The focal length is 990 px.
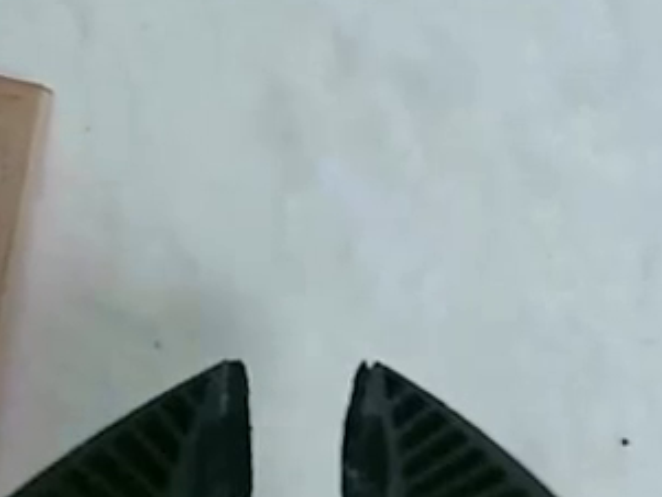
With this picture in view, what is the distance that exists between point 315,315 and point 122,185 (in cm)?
3.5

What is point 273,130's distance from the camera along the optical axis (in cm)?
15.0

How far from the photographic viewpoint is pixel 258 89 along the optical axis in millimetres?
150

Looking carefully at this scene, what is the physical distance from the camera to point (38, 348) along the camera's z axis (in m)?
0.148

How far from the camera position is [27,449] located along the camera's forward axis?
0.147 m

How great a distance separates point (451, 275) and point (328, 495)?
0.038 metres

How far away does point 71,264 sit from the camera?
0.487ft

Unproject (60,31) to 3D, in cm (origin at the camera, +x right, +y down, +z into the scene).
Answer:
(-4.1, -3.3, 14.9)

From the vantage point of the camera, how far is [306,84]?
0.493ft

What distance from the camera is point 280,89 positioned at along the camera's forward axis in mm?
150

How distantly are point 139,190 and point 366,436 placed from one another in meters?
0.056

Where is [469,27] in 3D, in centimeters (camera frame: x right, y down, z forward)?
(2.1, -3.3, 15.1)

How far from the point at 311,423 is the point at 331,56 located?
0.056 m

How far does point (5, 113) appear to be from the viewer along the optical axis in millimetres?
145

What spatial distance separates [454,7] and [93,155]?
0.194 feet

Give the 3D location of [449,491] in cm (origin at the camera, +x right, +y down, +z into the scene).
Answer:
(1.2, 2.5, 10.3)

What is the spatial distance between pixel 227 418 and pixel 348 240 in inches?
1.66

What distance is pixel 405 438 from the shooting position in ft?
0.367
